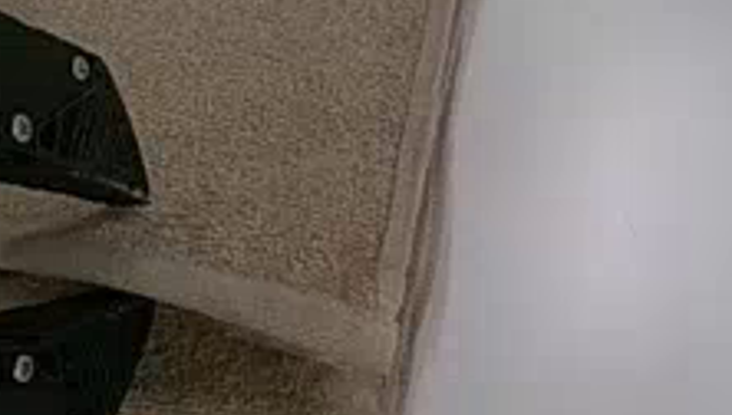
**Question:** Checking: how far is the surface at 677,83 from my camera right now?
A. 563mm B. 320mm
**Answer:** B.

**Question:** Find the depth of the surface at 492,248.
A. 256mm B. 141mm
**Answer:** A.

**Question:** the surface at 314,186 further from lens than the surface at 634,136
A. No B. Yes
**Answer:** A.

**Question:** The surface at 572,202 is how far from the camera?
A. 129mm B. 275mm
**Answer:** B.

